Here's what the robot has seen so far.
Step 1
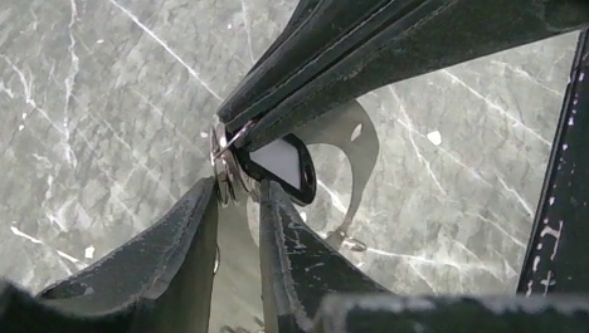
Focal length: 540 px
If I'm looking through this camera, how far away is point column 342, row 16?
That's 10.5 centimeters.
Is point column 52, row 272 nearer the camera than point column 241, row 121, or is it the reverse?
Point column 241, row 121 sits closer.
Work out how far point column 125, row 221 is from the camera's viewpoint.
It's about 36.4 centimeters away.
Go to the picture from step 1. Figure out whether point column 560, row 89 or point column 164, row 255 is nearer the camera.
Should be point column 164, row 255.
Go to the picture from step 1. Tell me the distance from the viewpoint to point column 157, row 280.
The camera is 8.0 centimeters from point column 157, row 280.
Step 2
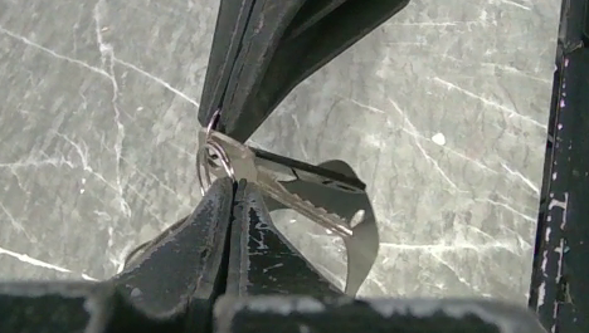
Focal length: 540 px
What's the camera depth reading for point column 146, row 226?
43.9 centimeters.
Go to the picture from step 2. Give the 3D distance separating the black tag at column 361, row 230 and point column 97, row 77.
Looks like 44.1 centimeters.
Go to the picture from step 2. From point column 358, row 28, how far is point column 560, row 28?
I get 33.7 centimeters.
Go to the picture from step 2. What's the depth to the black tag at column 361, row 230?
Its depth is about 18.3 centimeters.
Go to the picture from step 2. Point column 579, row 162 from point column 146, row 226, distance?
~32.2 centimeters
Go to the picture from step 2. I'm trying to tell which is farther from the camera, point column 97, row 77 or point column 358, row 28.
Farther: point column 97, row 77
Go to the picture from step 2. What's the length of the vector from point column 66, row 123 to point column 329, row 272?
It comes to 30.7 centimeters.
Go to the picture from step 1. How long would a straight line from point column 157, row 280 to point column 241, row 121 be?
Straight line: 5.6 centimeters.
